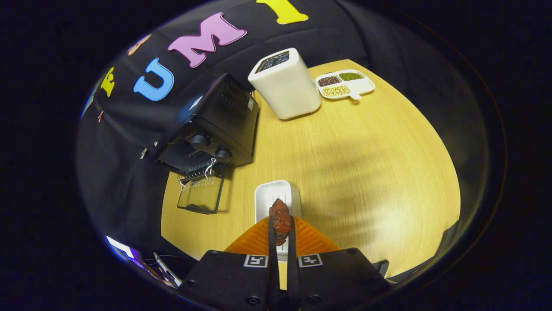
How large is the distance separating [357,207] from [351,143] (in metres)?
0.127

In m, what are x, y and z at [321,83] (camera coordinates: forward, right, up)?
(0.328, 0.116, 0.249)

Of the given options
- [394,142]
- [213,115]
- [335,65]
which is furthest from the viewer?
[335,65]

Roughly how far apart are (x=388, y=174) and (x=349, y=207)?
0.284 feet

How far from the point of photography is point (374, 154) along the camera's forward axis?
0.649 feet

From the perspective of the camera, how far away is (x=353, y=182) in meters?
0.199

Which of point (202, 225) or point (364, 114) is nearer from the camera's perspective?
point (364, 114)

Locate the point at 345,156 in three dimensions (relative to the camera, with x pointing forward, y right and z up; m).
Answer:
(0.227, 0.113, 0.010)

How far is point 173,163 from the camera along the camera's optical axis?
15.35 inches

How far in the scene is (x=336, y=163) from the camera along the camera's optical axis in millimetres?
230

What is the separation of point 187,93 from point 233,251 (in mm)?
850

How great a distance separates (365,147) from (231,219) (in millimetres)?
329

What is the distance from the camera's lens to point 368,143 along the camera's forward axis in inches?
8.36

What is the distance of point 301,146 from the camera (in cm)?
28.7

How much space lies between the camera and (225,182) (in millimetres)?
359

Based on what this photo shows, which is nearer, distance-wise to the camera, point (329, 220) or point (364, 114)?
point (329, 220)

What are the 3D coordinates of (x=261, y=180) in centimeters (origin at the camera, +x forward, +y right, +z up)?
(29.9, -4.0, -4.8)

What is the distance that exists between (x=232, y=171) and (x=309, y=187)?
223mm

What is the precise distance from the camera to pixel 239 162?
0.327 metres

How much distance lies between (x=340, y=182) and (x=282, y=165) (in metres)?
0.125

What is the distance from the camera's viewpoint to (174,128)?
0.755 ft

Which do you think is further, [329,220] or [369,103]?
[369,103]

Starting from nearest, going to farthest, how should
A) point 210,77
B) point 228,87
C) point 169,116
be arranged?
1. point 228,87
2. point 210,77
3. point 169,116
